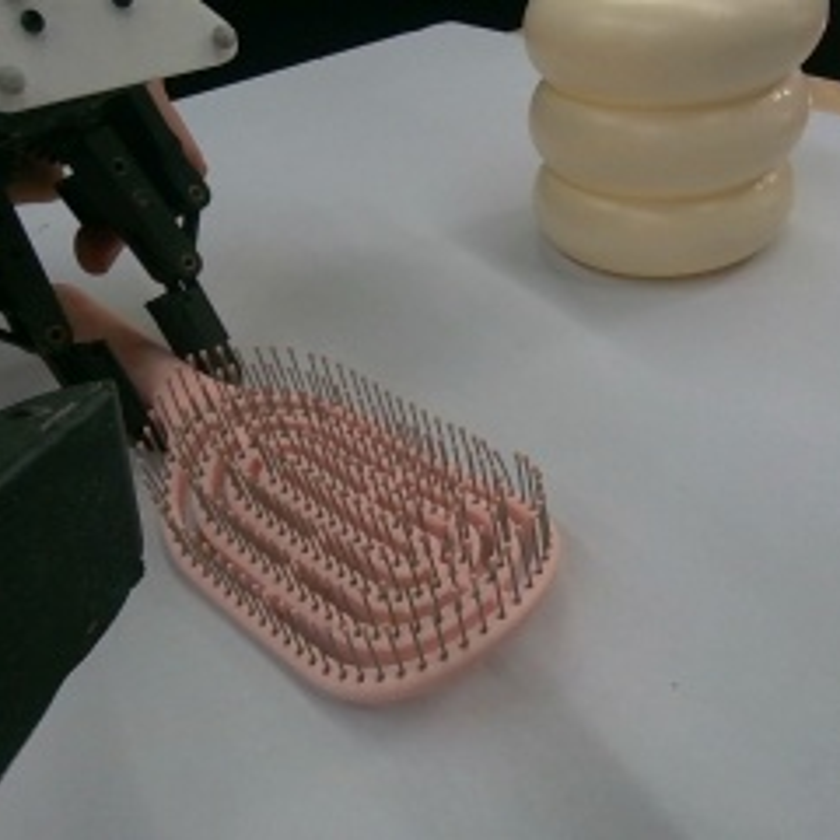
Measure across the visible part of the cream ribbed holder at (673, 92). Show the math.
Actual size ≈ 9.3 cm
Edges: (533, 138), (799, 138)
Apparent size = 799 - 533 = 266 px
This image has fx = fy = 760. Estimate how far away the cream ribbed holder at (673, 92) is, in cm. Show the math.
Depth = focal length * actual size / apparent size = 760 * 9.3 / 266 = 26.6 cm
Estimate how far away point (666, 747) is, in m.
0.156
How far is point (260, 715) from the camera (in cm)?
17.2
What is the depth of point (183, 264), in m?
0.242
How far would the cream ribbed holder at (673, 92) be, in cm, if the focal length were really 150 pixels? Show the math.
Depth = focal length * actual size / apparent size = 150 * 9.3 / 266 = 5.2 cm
